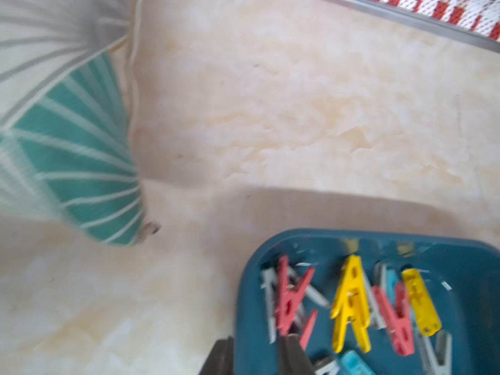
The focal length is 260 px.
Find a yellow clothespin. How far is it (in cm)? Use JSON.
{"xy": [349, 307], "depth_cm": 22.1}
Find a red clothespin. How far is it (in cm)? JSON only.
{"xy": [397, 317], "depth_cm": 22.6}
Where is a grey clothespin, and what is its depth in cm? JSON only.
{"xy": [435, 358], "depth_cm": 23.1}
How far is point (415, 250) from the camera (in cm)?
22.0
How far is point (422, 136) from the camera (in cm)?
32.0
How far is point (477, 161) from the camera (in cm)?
32.7
